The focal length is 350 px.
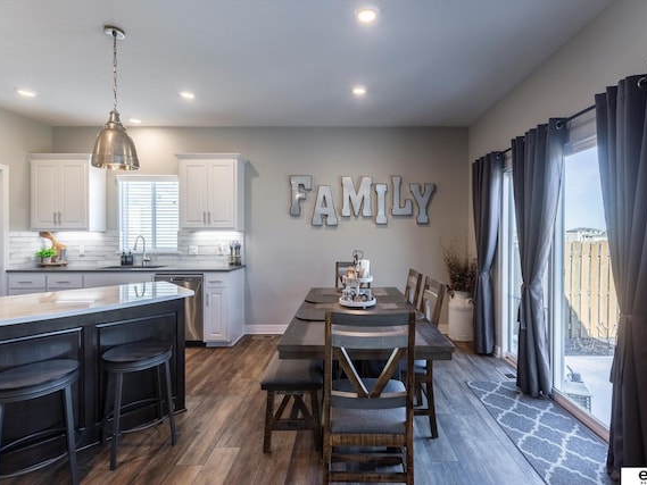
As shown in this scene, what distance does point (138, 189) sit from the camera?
5.12 metres

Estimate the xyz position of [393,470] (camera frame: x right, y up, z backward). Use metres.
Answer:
(0.43, -1.39, -2.14)

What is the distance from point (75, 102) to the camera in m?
4.19

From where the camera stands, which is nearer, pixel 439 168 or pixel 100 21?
pixel 100 21

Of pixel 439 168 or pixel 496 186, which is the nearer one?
pixel 496 186

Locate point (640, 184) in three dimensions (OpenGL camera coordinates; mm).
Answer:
(1711, 312, -1909)

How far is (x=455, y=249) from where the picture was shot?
16.6 ft

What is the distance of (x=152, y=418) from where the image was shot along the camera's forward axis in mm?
2649

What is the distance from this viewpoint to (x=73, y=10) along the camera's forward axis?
248cm

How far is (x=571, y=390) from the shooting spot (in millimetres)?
2924

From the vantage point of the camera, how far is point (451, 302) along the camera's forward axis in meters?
4.64

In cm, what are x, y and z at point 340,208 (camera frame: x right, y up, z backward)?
(24, 49, -508)

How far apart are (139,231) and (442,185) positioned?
14.6 feet

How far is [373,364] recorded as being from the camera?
255 cm

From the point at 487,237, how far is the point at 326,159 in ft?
7.79

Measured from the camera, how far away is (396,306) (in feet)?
9.39

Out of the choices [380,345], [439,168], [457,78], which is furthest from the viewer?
[439,168]

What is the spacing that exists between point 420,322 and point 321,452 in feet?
3.53

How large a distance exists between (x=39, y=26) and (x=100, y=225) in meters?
2.88

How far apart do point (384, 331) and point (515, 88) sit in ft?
10.1

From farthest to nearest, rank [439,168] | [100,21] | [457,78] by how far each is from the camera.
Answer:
[439,168] > [457,78] > [100,21]

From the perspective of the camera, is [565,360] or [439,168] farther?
[439,168]

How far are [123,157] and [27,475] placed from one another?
211 cm
